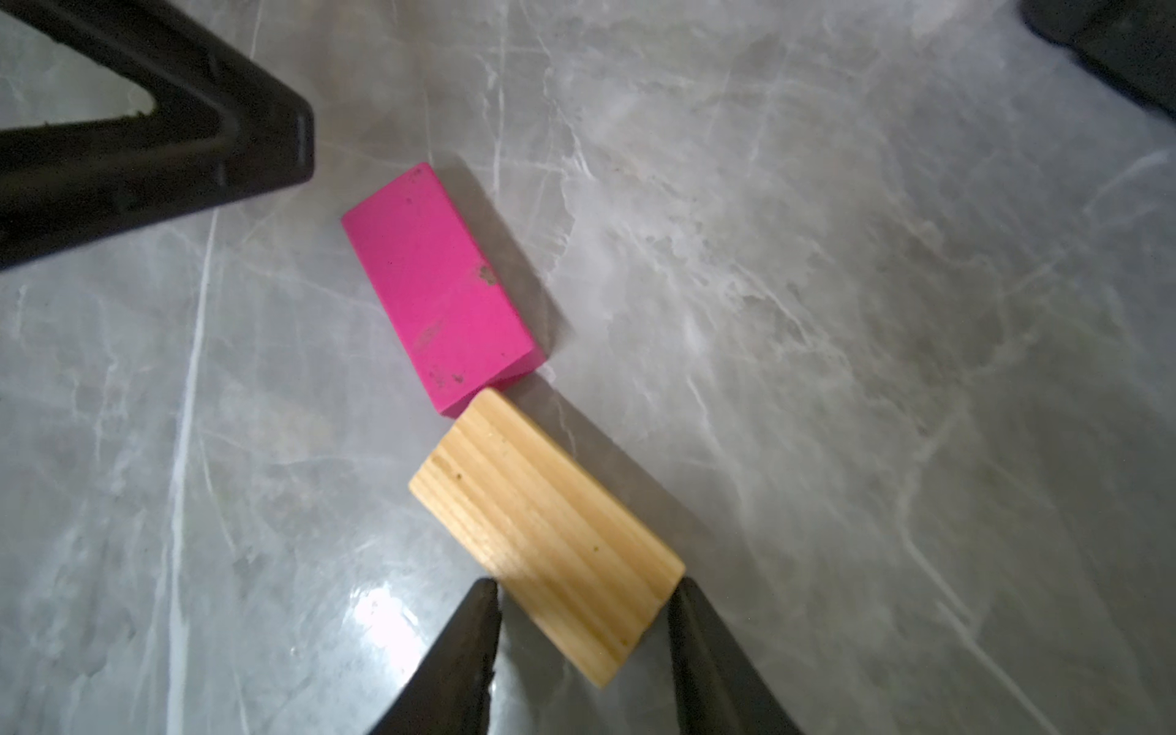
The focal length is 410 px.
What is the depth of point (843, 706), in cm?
9.2
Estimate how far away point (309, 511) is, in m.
0.112
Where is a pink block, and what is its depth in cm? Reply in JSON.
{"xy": [463, 332], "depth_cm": 10.2}
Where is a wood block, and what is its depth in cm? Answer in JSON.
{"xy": [577, 560], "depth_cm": 8.9}
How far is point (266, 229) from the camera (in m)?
0.131
